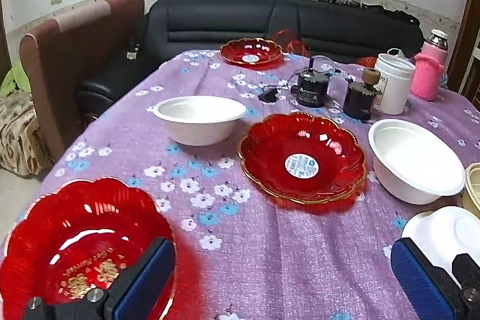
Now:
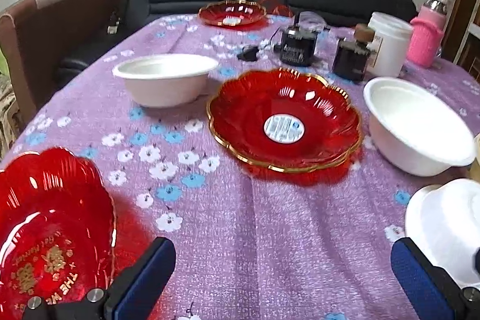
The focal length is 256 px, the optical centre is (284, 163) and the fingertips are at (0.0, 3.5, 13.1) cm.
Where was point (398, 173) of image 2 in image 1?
[397, 202]
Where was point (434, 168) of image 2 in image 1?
[427, 198]
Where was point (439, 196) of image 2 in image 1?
[429, 221]
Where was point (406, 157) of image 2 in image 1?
[402, 189]
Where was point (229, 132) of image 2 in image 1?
[257, 170]
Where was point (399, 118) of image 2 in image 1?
[398, 155]
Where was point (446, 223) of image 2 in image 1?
[434, 244]
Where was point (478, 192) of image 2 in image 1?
[463, 217]
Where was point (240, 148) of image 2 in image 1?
[267, 183]
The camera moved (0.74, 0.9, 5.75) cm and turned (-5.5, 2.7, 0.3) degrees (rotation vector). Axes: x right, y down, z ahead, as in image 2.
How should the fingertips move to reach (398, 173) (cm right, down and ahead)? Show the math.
Match in image 1: (397, 202)
Lens distortion: too large to triangulate
Depth ≈ 26.1 cm
Right of the camera ≈ 12.6 cm
Down from the camera ≈ 1.0 cm
From the fingertips = (right, down, depth) - fingertips = (12.6, 1.0, 26.1) - (0.0, 3.5, 13.1) = (12.6, -2.5, 13.0) cm
Between the fingers? no
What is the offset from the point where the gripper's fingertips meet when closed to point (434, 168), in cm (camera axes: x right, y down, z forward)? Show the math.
Match in image 1: (427, 198)
Lens distortion: noticeable, but triangulation still works here
With the camera's turn undone = (427, 198) rotated by (5.5, -2.7, -0.3) degrees = (411, 172)
Shift in x = 411 - 434 = -23 px
Pixels from centre = 411 - 284 = 127 px
Depth = (focal length · move right - pixels from centre · move ahead) / shift = (256 · 0.74 - 127 · 5.75) / (-23) = (189.44 - 730.25) / (-23) = -540.81 / (-23) = 23.5 cm
Right of the camera ≈ 15.8 cm
Down from the camera ≈ 0.5 cm
From the fingertips = (right, down, depth) - fingertips = (15.8, 0.5, 23.5) - (0.0, 3.5, 13.1) = (15.8, -3.0, 10.4) cm
Between the fingers? no
